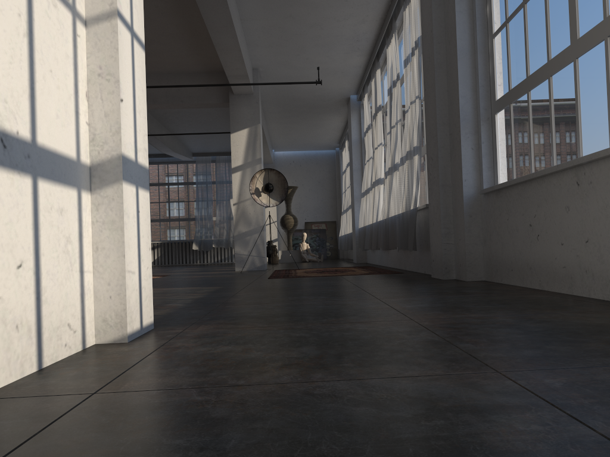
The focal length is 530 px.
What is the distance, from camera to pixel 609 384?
130cm

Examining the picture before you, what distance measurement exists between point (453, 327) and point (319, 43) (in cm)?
795

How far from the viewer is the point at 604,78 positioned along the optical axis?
3.21m

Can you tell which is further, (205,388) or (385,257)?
(385,257)

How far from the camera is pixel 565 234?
352 cm

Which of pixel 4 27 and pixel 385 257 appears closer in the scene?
pixel 4 27

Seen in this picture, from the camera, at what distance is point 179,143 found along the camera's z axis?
16649 mm

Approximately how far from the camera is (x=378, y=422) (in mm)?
1084

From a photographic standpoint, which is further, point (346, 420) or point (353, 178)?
point (353, 178)

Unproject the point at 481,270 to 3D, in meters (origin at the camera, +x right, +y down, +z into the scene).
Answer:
(1.48, 0.29, 5.08)

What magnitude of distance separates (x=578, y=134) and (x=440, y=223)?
2.10 m

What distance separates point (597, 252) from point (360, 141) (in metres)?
9.76

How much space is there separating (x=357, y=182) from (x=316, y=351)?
35.6ft

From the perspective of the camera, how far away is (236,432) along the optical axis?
106 centimetres

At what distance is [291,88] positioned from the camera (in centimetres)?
1172

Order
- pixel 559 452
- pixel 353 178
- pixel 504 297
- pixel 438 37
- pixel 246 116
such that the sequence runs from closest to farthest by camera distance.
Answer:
pixel 559 452 → pixel 504 297 → pixel 438 37 → pixel 246 116 → pixel 353 178

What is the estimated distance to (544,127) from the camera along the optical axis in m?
4.00

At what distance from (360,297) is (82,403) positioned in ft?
8.78

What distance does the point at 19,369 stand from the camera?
162 centimetres

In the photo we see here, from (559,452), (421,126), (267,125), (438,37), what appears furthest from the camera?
(267,125)

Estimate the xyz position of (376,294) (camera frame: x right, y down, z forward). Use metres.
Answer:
(0.37, 0.42, 4.00)

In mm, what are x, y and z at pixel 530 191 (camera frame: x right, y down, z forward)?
(1544, -371, 4013)

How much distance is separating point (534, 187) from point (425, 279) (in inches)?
72.0
